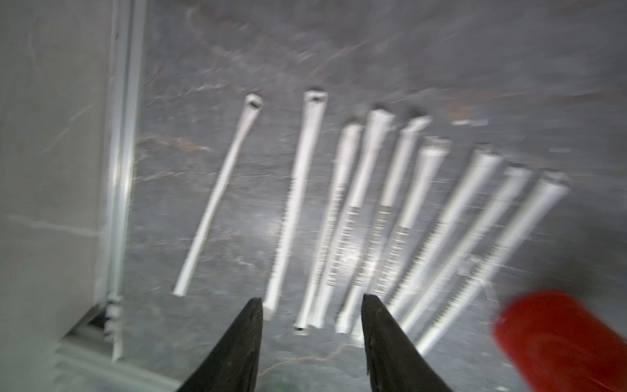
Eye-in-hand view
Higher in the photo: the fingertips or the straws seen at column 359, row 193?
In the photo, the straws seen at column 359, row 193 appears higher than the fingertips.
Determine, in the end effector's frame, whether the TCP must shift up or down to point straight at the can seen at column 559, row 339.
It's down.
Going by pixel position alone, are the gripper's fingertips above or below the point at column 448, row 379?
The gripper's fingertips appear above the point at column 448, row 379 in the picture.
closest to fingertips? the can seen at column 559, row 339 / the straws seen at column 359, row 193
It's the straws that's closer.
